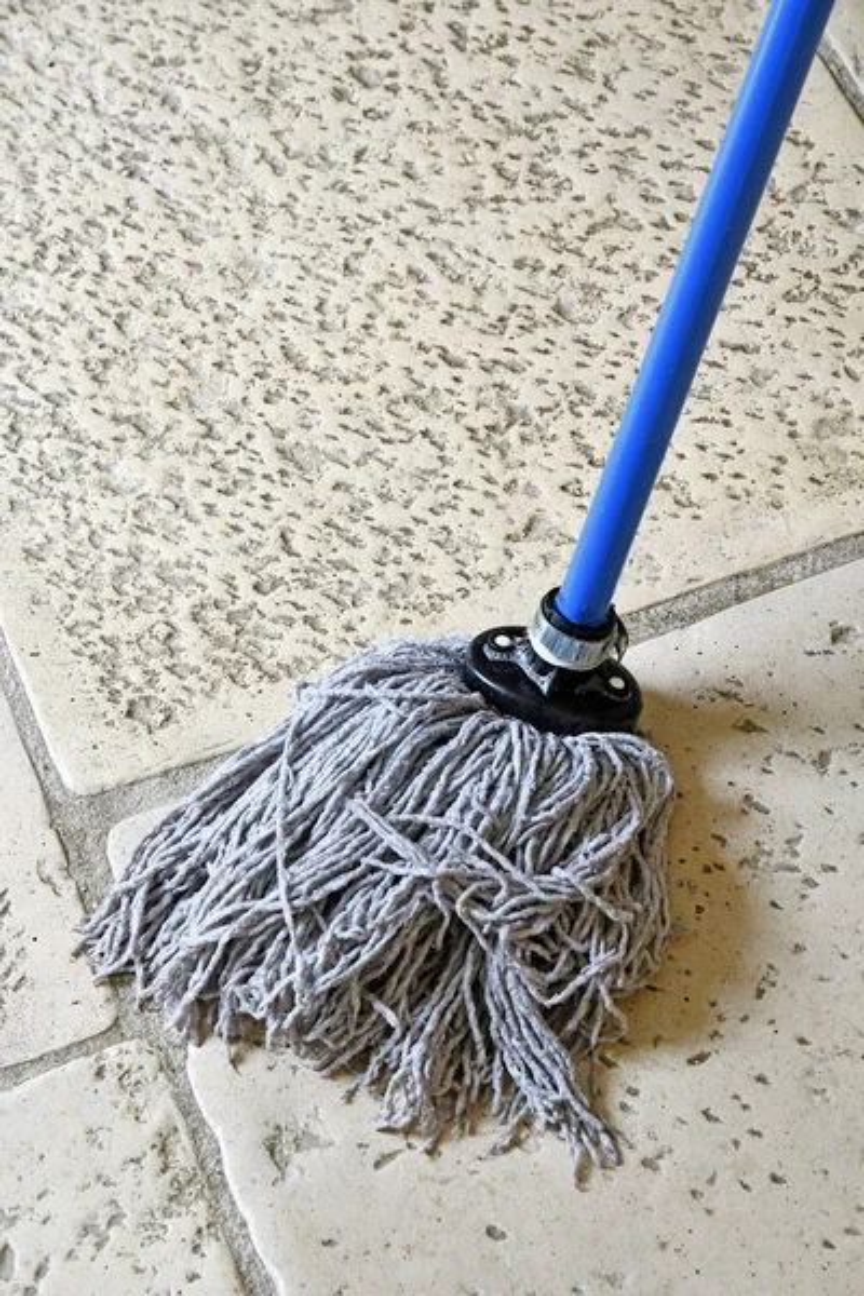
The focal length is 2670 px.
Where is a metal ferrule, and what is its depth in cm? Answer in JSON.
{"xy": [575, 644], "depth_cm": 131.6}
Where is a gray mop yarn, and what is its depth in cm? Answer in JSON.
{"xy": [411, 897], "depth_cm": 125.4}
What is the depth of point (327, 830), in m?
1.28
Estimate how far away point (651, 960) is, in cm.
130.8
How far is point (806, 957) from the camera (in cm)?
133.3
